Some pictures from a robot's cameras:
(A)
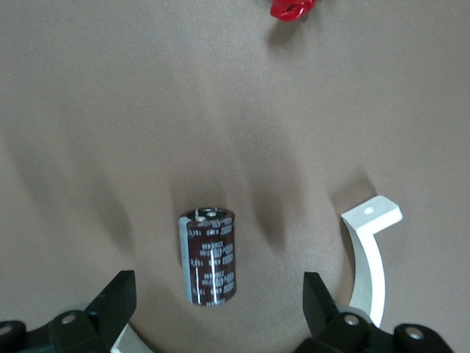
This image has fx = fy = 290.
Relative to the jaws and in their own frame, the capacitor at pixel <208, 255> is 4 mm to the left, 25 mm up and 17 mm back.
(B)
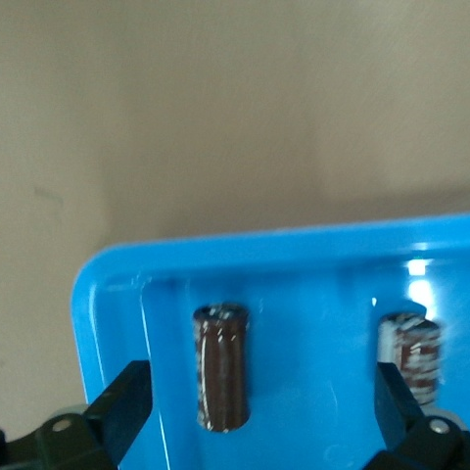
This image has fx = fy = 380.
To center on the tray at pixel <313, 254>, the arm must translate right.
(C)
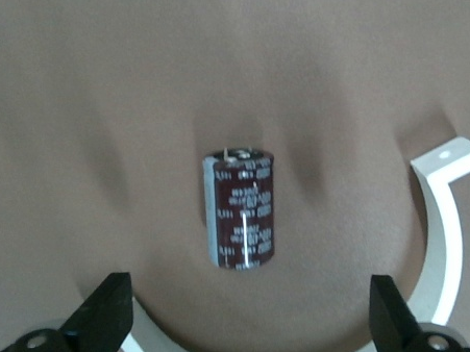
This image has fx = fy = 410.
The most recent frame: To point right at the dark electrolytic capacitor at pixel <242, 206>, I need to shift 4 mm to the left and 37 mm up.
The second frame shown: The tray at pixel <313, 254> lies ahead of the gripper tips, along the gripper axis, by 12 mm.
